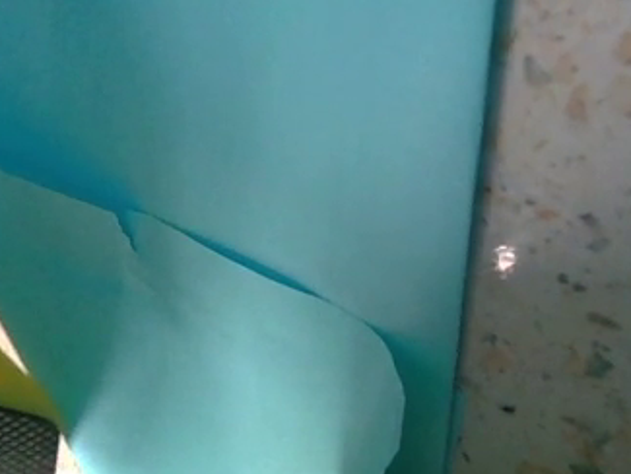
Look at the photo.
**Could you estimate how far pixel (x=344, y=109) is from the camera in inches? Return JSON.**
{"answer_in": 2.9}

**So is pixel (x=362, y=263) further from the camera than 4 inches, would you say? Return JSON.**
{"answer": false}

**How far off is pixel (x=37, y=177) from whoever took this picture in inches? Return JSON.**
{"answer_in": 4.3}

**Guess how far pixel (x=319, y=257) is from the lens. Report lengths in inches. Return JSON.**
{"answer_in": 3.2}

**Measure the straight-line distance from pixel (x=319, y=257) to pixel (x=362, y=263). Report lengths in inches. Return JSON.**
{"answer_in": 0.2}

